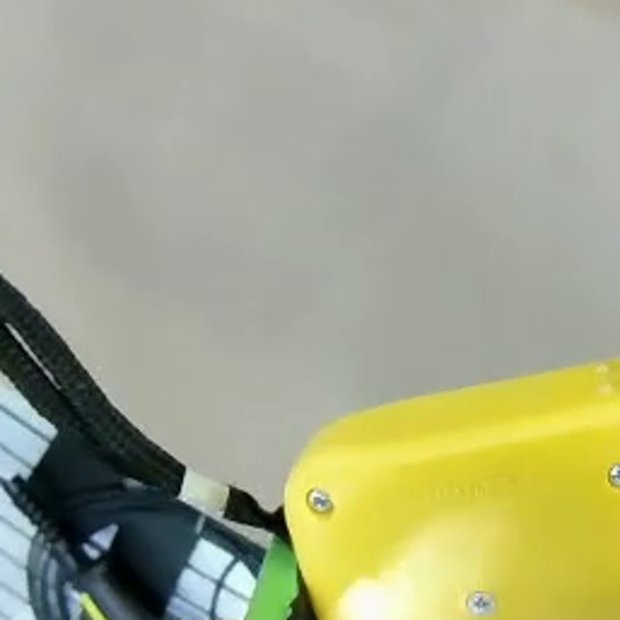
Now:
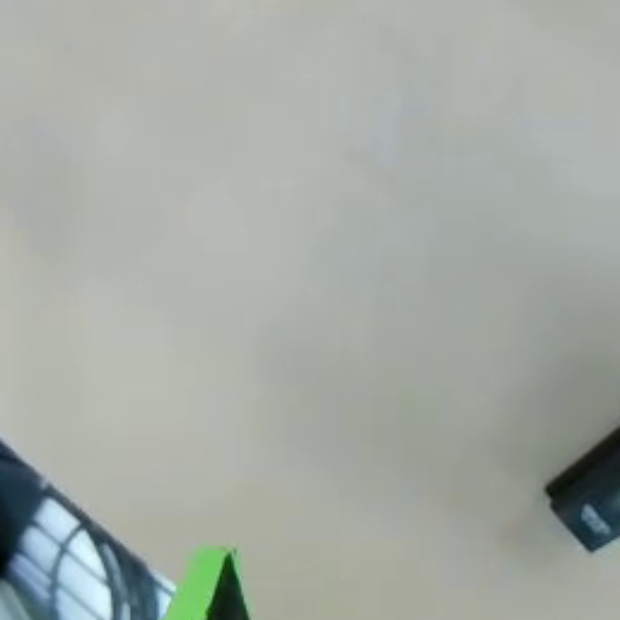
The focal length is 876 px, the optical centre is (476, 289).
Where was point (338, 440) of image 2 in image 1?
hidden
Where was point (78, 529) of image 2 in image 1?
[234, 563]
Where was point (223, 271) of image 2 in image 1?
[398, 319]
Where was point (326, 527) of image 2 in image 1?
hidden
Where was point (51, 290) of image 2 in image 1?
[226, 358]
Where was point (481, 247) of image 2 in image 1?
out of view
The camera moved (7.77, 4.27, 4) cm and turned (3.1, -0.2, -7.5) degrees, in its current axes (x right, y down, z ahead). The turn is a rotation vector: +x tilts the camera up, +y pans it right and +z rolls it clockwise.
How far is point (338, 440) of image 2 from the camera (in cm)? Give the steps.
Same point in image 1: hidden, so can't triangulate
Estimated depth ≈ 40.8 cm
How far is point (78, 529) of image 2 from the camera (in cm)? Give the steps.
Same point in image 1: (234, 563)
Lens distortion: too large to triangulate
Estimated depth ≈ 56.9 cm
